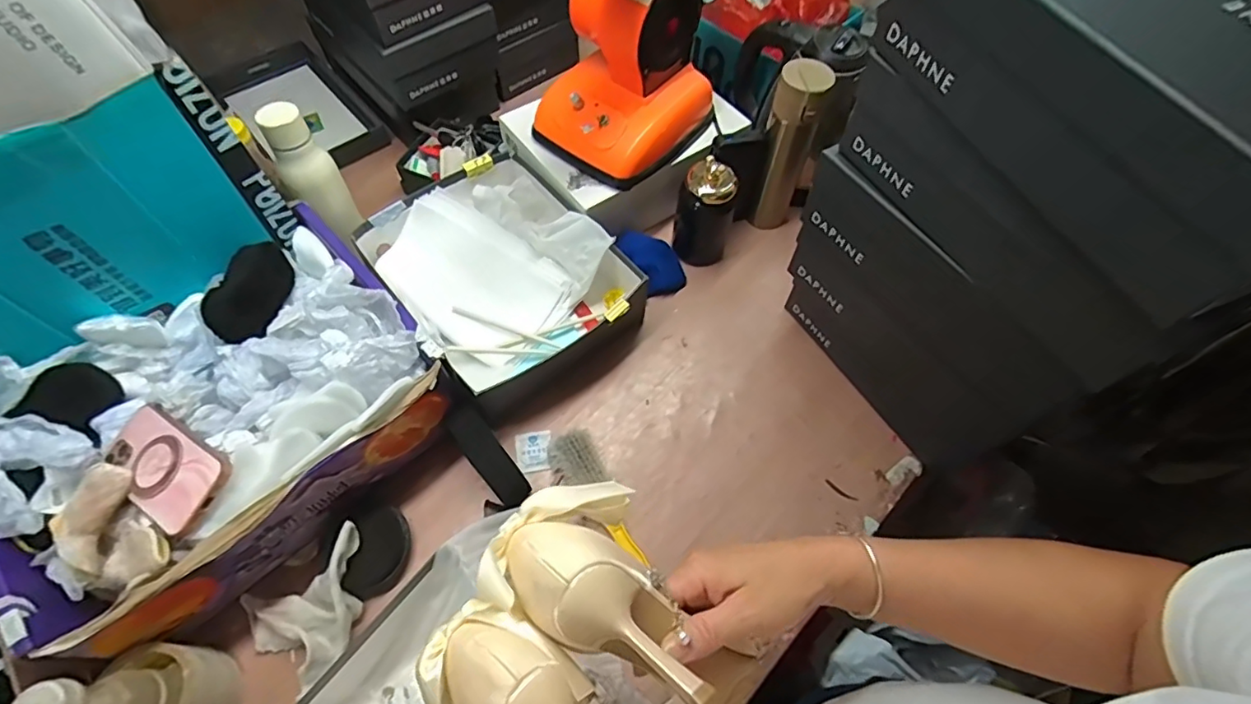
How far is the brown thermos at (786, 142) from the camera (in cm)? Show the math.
Edges: (814, 59), (754, 227)
True size across the line of sight ≈ 24.7 cm
Size in the image = √((814 − 754)² + (227 − 59)²) = 178 px
Focal length ≈ 570 px
Distance = focal length × true size / size in the image = 570 × 24.7 / 178 = 79.1 cm
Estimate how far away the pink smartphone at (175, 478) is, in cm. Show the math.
Edges: (118, 434), (208, 504)
True size across the line of sight ≈ 10.6 cm
Size in the image = √((208 − 118)² + (504 − 434)²) = 114 px
Distance = focal length × true size / size in the image = 570 × 10.6 / 114 = 53.0 cm
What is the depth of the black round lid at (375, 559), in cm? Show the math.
Edges: (377, 507), (377, 597)
True size across the line of sight ≈ 9.5 cm
Size in the image = 597 − 507 = 90 px
Distance = focal length × true size / size in the image = 570 × 9.5 / 90 = 60.2 cm
